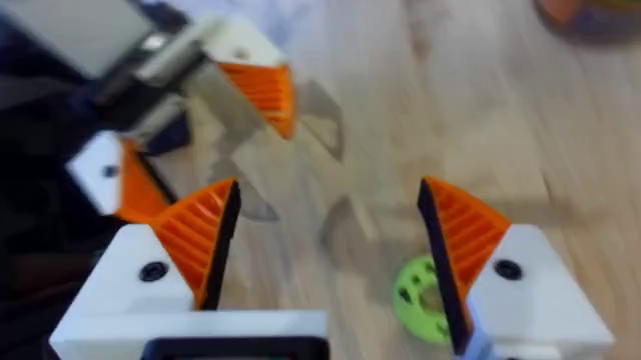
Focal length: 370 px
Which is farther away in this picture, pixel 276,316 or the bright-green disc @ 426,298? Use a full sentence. Of pixel 276,316 and the bright-green disc @ 426,298, the one farther from the camera is the bright-green disc @ 426,298.
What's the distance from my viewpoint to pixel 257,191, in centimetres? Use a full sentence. The estimated depth of pixel 257,191 from the camera is 44.6 cm.
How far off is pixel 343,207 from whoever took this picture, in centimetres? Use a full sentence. Pixel 343,207 is at a depth of 41.8 cm.
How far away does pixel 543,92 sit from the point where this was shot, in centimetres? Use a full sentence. In this image, the depth of pixel 543,92 is roughly 37.0 cm.
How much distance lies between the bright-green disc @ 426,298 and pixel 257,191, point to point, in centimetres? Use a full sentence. A string stretched from the bright-green disc @ 426,298 to pixel 257,191 would measure 22.6 cm.
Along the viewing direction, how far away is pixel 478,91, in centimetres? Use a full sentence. The z-distance from the camera to pixel 478,91 is 38.6 cm.
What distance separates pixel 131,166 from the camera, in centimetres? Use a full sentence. Seen from the camera, pixel 131,166 lies at a depth of 27.8 cm.
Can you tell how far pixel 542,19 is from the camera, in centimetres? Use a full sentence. The distance between the lens and pixel 542,19 is 37.5 cm.
